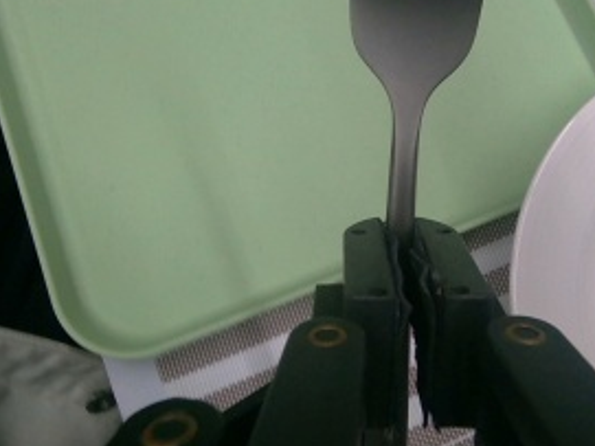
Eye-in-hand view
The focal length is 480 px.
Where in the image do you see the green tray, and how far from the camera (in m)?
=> (218, 152), 0.226 m
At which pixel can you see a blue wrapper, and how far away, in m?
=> not found
